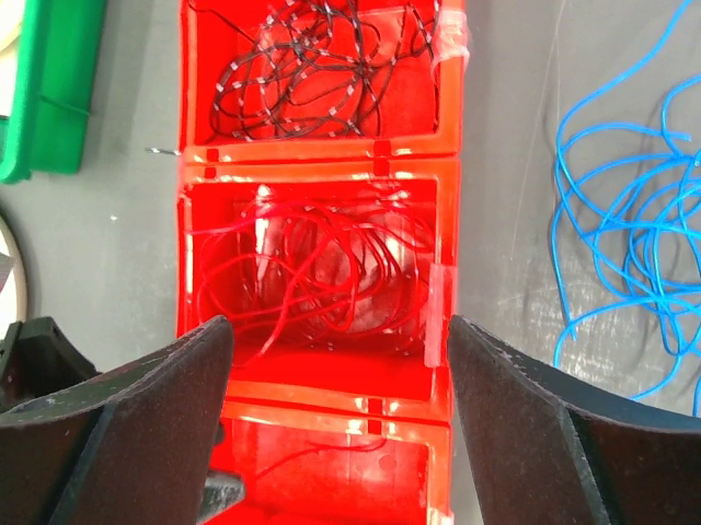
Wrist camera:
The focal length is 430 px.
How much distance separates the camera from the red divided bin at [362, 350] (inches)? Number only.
11.0
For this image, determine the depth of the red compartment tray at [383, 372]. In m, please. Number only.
0.235
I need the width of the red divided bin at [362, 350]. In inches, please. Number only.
4.6
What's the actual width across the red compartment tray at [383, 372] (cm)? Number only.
11.6
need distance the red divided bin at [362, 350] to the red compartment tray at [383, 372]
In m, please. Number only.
0.046
